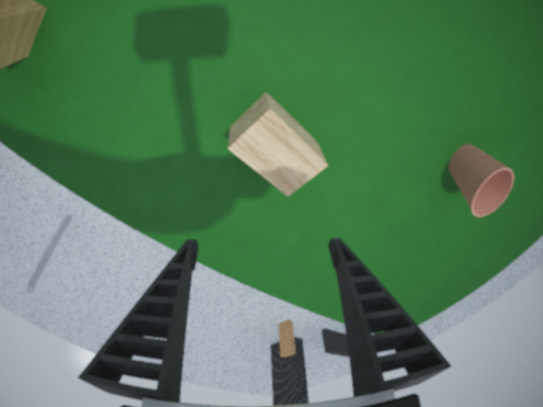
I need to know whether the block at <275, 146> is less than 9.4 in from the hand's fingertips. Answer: yes
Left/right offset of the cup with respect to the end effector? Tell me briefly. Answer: 10.5 in right.
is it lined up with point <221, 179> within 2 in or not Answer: no
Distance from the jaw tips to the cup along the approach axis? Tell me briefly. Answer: Close to 4.2 in.
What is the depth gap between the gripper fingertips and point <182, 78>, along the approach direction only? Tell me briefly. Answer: Roughly 6.3 in ahead of the tips.
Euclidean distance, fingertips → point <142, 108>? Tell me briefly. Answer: 7.9 in in a straight line.
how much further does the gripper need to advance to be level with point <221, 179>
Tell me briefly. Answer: I'd say 6.3 in.
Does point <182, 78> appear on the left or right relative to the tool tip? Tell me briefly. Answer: Left!
